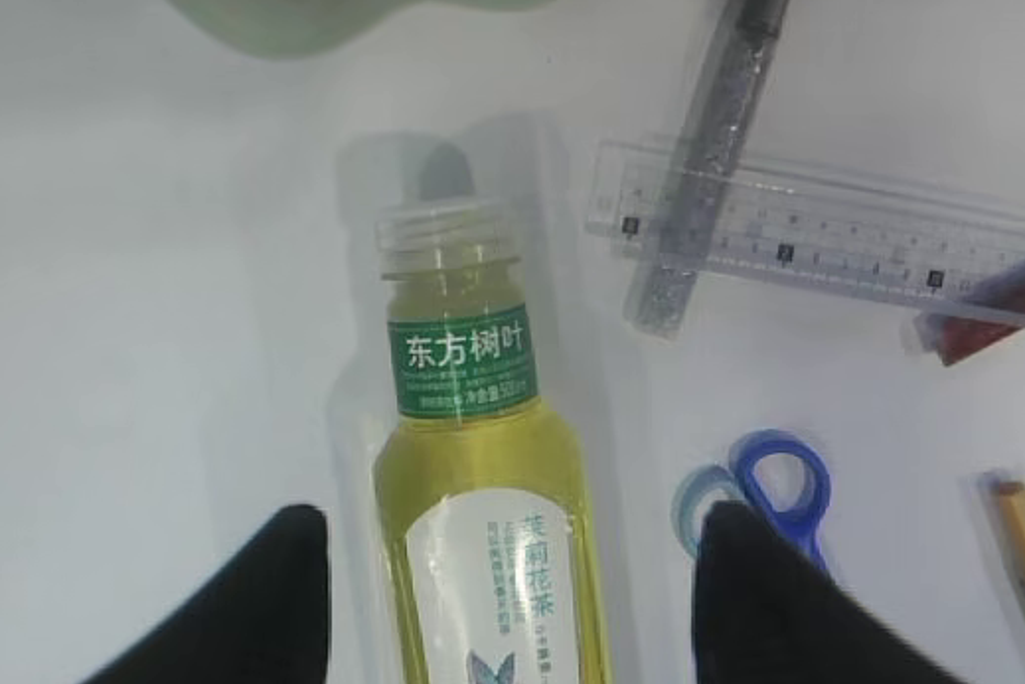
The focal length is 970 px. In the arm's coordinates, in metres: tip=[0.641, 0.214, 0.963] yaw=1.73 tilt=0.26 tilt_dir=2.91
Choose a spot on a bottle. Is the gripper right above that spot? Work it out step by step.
Bottle: pixel (486, 524)
Spot straight below the gripper: (451, 365)
Error right in the image ≈ 0.009 m
Error up in the image ≈ -0.041 m
Image right, in the arm's axes = (cos(yaw), sin(yaw)) = (cos(1.73), sin(1.73)) = (-0.159, 0.987)
Image up, in the arm's axes = (-sin(yaw), cos(yaw)) = (-0.987, -0.159)
Move = error right × image right + error up × image up = 0.009 × (-0.159, 0.987) + (-0.041) × (-0.987, -0.159) = (0.039, 0.015) m
Target = tip + move = (0.641, 0.214) + (0.039, 0.015) = (0.680, 0.229) m
Distance to move = √(0.039² + 0.015²) = 0.042 m
Lined up (within 0.02 m)? 0.042 ≥ 0.02, so no
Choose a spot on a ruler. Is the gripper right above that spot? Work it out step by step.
Ruler: pixel (921, 248)
Spot straight below the gripper: (451, 365)
Error right in the image ≈ 0.157 m
Error up in the image ≈ 0.029 m
Image right, in the arm's axes = (cos(yaw), sin(yaw)) = (cos(1.73), sin(1.73)) = (-0.159, 0.987)
Image up, in the arm's axes = (-sin(yaw), cos(yaw)) = (-0.987, -0.159)
Move = error right × image right + error up × image up = 0.157 × (-0.159, 0.987) + 0.029 × (-0.987, -0.159) = (-0.054, 0.150) m
Target = tip + move = (0.641, 0.214) + (-0.054, 0.150) = (0.587, 0.364) m
Distance to move = √((-0.054)² + 0.150²) = 0.159 m
Lined up (within 0.02 m)? 0.159 ≥ 0.02, so no
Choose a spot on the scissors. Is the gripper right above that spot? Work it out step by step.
Scissors: pixel (711, 485)
Spot straight below the gripper: (451, 365)
Error right in the image ≈ 0.089 m
Error up in the image ≈ -0.051 m
Image right, in the arm's axes = (cos(yaw), sin(yaw)) = (cos(1.73), sin(1.73)) = (-0.159, 0.987)
Image up, in the arm's axes = (-sin(yaw), cos(yaw)) = (-0.987, -0.159)
Move = error right × image right + error up × image up = 0.089 × (-0.159, 0.987) + (-0.051) × (-0.987, -0.159) = (0.036, 0.096) m
Target = tip + move = (0.641, 0.214) + (0.036, 0.096) = (0.677, 0.310) m
Distance to move = √(0.036² + 0.096²) = 0.103 m
Lined up (within 0.02 m)? 0.103 ≥ 0.02, so no
